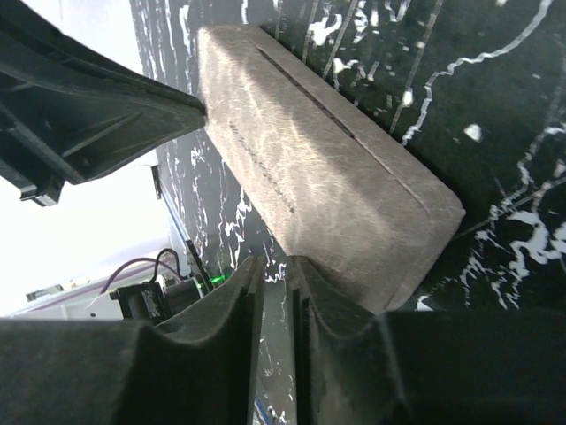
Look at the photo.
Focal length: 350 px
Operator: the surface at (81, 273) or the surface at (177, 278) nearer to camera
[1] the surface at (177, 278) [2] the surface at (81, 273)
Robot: 1
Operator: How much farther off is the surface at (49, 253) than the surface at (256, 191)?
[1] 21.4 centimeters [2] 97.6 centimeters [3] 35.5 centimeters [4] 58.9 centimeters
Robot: 4
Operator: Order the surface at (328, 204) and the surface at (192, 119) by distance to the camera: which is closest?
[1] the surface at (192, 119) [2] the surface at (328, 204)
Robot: 2
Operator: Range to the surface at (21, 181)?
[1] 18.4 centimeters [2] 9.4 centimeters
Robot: 1
